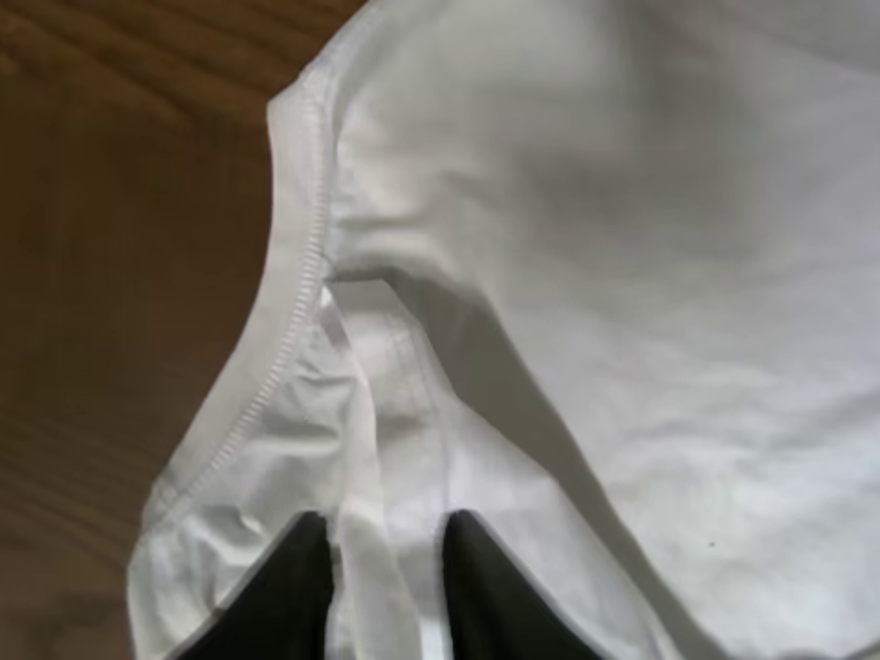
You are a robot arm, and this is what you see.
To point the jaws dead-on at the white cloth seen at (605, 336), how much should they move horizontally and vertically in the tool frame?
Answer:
right: 3.2 inches, down: 1.0 inches
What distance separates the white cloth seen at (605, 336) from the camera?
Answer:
8.6 inches
